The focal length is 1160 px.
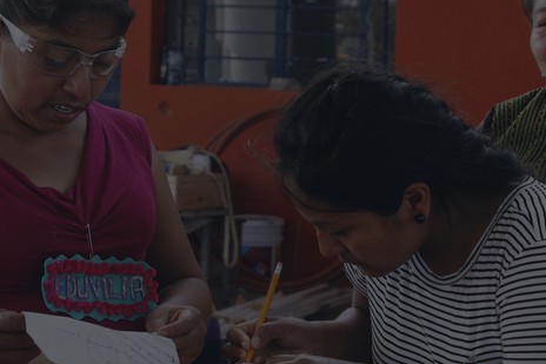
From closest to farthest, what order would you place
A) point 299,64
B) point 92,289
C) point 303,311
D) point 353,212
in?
1. point 353,212
2. point 92,289
3. point 303,311
4. point 299,64

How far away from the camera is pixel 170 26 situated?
8.68m

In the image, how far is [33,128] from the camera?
2.21 metres

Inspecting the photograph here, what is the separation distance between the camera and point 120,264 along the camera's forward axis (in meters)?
2.23

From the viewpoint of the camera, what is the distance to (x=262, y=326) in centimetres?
216

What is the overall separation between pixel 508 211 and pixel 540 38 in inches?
35.2

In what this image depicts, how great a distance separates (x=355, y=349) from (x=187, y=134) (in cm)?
632

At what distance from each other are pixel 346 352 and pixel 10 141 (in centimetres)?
76

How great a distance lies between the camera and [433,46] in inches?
306

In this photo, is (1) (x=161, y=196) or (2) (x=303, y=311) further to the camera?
(2) (x=303, y=311)

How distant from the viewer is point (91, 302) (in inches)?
85.0

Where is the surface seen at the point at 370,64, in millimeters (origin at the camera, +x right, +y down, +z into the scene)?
(170, -206, 2021)

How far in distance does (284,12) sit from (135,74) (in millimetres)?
1195

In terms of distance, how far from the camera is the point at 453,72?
7.66 m

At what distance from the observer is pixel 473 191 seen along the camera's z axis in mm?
1897

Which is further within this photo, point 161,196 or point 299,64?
point 299,64

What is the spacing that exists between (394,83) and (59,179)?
2.32ft

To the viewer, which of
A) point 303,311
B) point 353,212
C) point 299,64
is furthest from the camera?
point 299,64

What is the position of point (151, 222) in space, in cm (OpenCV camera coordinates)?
(-24, 8, 231)

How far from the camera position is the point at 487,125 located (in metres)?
2.68

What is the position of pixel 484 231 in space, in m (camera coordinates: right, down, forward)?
(0.34, 0.08, 1.88)

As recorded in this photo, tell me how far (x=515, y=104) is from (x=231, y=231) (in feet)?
17.1

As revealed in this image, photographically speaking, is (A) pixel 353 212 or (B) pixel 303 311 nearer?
(A) pixel 353 212
